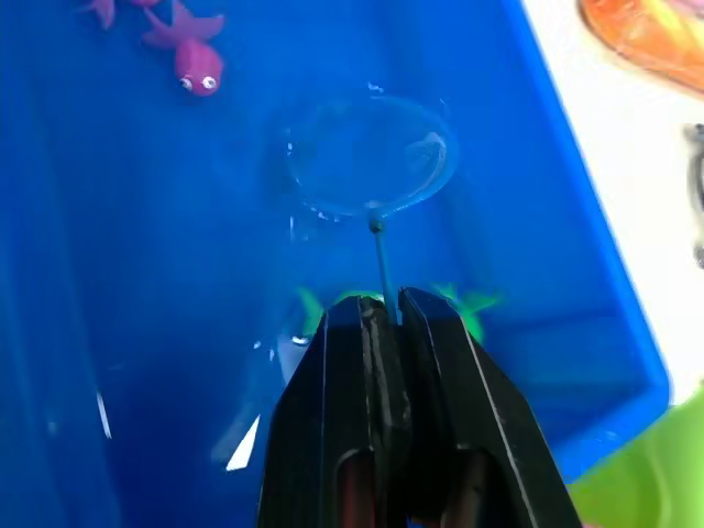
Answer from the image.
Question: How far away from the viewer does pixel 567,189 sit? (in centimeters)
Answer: 15.8 cm

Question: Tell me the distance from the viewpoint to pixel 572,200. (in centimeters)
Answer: 15.7 cm

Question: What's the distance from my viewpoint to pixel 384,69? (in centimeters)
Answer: 20.4 cm

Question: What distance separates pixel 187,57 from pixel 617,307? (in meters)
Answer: 0.184 m

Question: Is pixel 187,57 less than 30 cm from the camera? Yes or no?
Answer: yes

